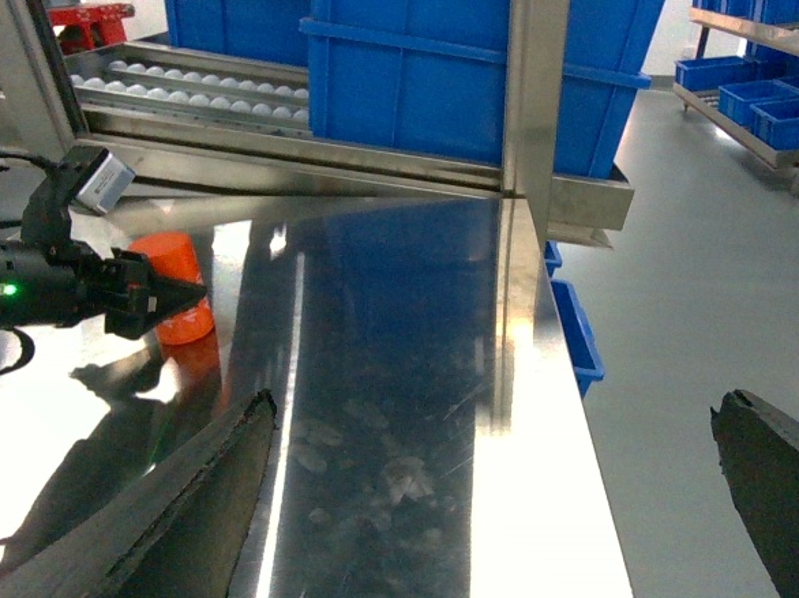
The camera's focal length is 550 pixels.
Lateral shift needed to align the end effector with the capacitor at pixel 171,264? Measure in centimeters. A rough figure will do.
22 to the left
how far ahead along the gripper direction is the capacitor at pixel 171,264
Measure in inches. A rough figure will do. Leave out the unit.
11
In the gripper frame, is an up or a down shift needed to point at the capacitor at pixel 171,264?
down
